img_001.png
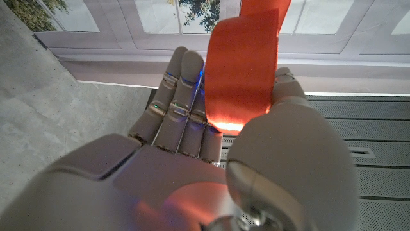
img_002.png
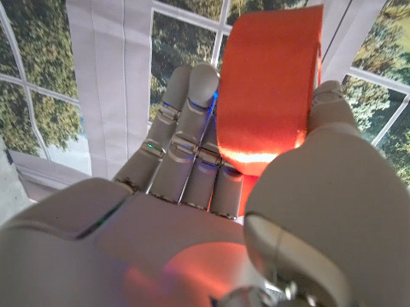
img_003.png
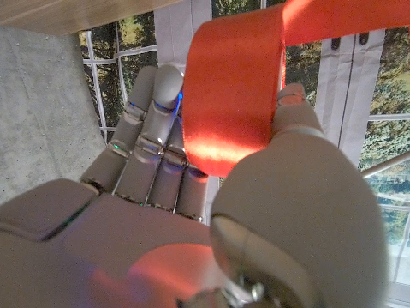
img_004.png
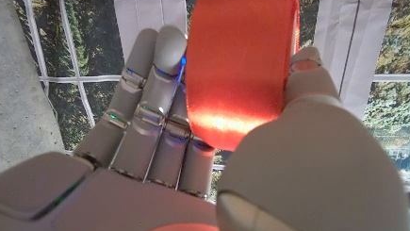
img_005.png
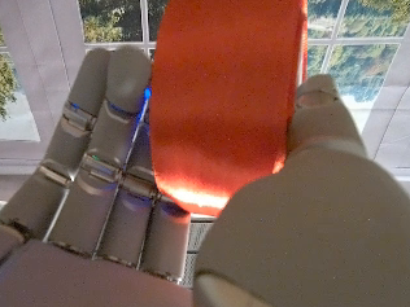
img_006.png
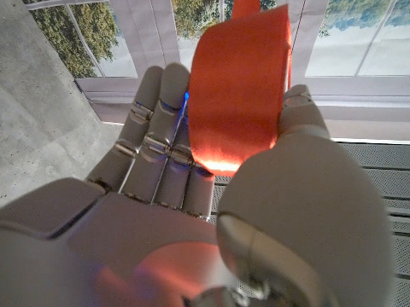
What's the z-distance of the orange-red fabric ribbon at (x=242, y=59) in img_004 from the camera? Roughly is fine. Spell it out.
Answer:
Nine centimetres
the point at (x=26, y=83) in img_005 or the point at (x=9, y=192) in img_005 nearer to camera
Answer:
The point at (x=26, y=83) in img_005
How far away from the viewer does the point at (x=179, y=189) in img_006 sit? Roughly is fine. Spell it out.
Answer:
Eleven centimetres
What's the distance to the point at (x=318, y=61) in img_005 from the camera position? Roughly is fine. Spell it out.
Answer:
Sixty-one centimetres
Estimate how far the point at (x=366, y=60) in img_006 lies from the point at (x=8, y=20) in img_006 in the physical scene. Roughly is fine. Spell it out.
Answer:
Ninety-five centimetres
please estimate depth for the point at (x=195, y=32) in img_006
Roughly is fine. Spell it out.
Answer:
Forty-nine centimetres
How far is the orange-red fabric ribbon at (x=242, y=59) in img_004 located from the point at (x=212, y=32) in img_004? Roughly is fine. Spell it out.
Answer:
Two centimetres
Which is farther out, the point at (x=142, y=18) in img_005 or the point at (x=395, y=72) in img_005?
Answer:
The point at (x=395, y=72) in img_005
